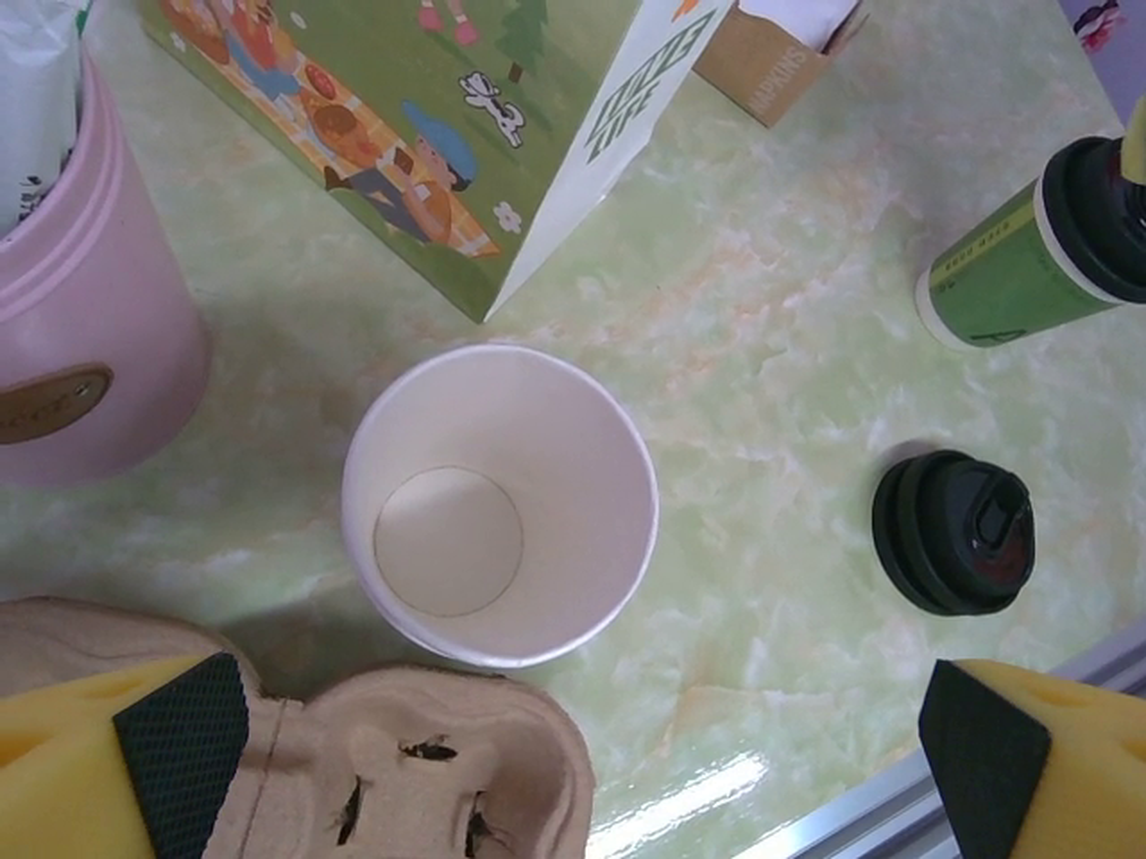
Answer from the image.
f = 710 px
Question: To push the round black lid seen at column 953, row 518 off the farther of the photo's left and right edges, which side of it do I poke, right or left?
a: left
b: right
Answer: b

Question: Imagine wiping the image blank with a sideways stroke beginning at the left border. Does the round black lid vanish ahead of the centre point?
a: no
b: yes
Answer: a

